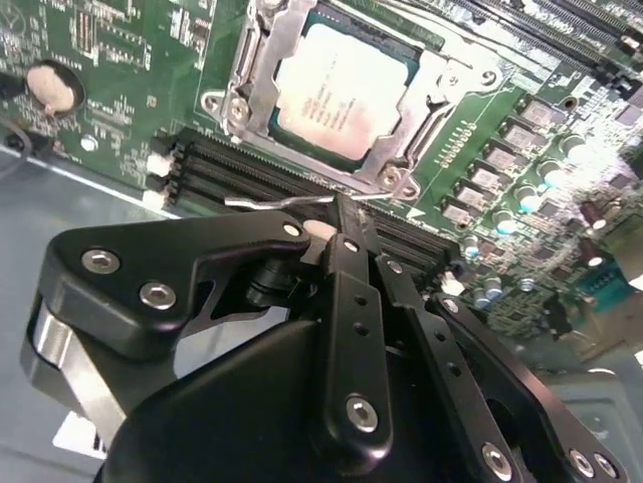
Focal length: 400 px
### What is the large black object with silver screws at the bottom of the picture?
It is a robot gripper.

### Quick check: how far is the cpu @ (341, 90) from the surface at (333, 70) (mm)?
About 8 millimetres.

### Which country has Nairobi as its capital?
Kenya

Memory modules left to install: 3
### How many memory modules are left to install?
3 memory modules

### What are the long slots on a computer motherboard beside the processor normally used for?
Holding memory modules

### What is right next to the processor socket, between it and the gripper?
A bank of black memory slots is next to the processor socket.

